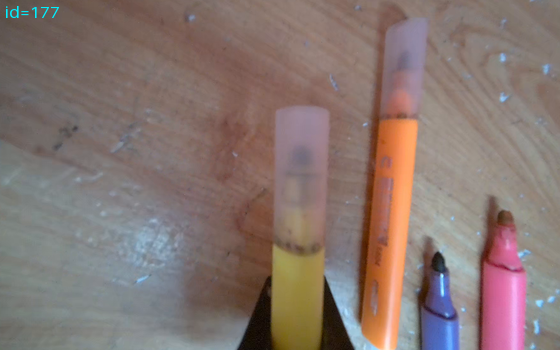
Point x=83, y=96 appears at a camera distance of 83mm.
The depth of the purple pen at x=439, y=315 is 99mm.
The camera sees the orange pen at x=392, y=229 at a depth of 89mm.
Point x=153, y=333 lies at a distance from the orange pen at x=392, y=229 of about 110mm.
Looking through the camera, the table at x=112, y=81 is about 83mm away.
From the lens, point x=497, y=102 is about 100mm away.
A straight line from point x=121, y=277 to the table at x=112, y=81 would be 73mm long.
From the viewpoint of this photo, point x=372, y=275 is 96mm away.
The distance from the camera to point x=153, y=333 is 98mm.
